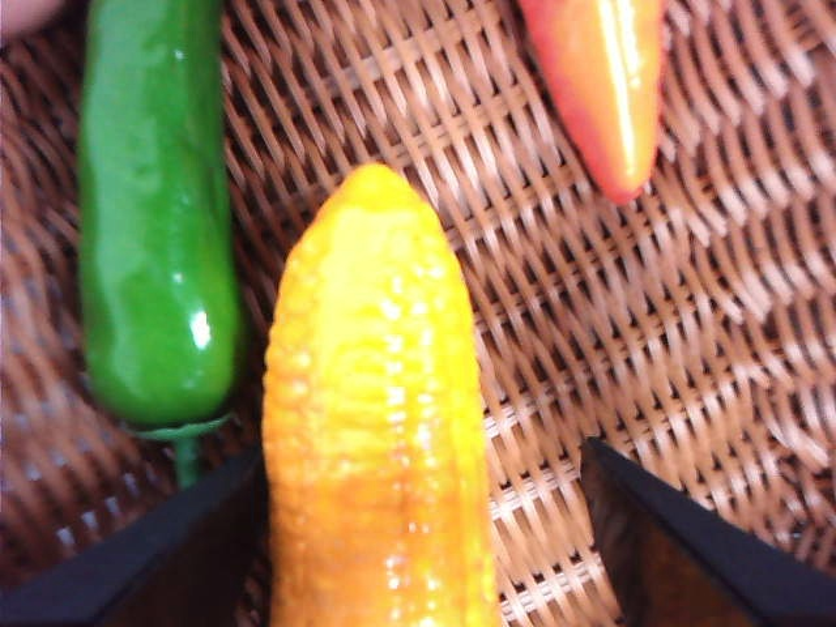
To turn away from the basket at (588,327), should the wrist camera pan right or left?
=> left
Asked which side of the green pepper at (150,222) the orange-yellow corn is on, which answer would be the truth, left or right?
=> right
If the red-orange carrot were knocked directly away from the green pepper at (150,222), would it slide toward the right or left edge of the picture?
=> right
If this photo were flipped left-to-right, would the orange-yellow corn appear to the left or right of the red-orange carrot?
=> right
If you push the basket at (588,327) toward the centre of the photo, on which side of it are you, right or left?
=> right
